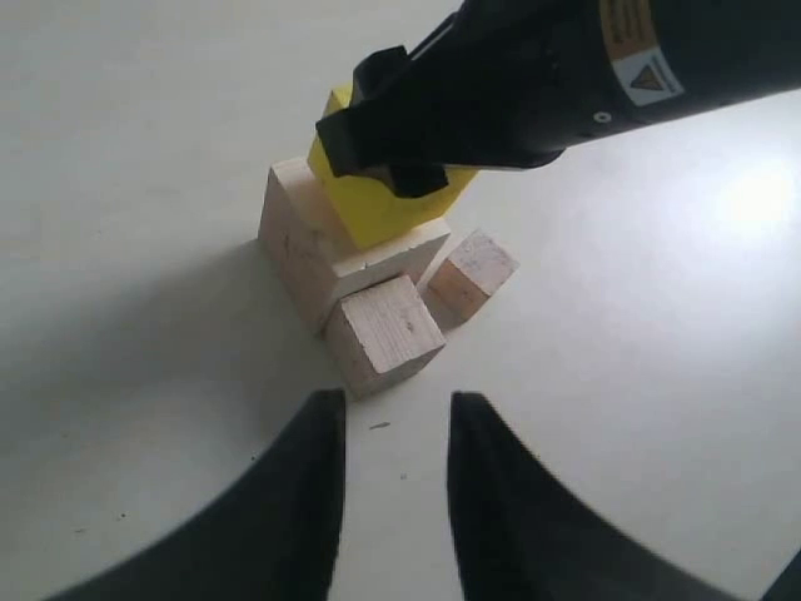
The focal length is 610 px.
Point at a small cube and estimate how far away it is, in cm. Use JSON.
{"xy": [384, 337], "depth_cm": 35.7}
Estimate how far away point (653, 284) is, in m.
0.501
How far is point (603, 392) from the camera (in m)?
0.439
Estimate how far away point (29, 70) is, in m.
0.433
